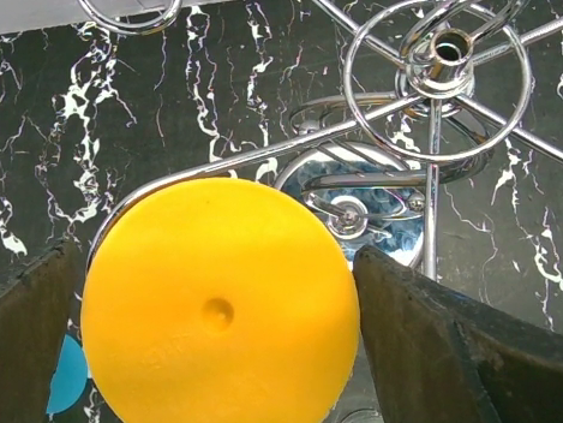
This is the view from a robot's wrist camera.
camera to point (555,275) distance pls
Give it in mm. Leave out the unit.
473
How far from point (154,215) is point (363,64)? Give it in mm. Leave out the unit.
412
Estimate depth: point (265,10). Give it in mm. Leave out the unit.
522
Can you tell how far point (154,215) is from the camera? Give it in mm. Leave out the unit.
139
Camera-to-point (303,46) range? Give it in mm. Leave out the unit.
514
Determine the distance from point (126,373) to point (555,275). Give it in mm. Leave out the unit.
435
